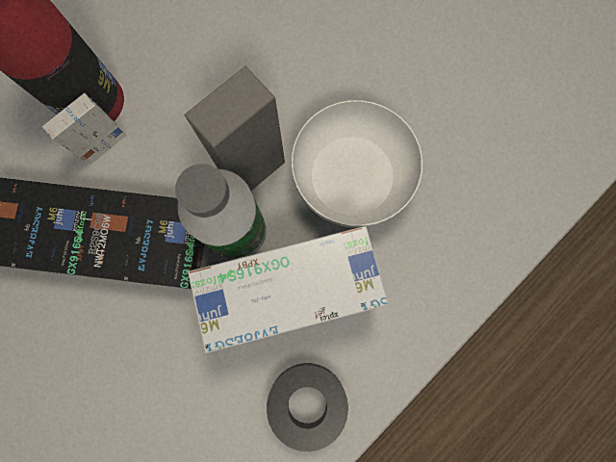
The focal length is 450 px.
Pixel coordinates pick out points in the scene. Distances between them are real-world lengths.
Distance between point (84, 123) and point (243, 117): 163 millimetres
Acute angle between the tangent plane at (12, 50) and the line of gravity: 29 deg
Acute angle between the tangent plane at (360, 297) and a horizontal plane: 0 deg
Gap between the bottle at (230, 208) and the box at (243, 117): 4 millimetres
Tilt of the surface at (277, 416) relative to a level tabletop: 0 deg
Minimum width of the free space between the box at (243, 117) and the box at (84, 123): 98 millimetres
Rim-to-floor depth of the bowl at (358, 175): 39 millimetres
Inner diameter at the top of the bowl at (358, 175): 106 millimetres
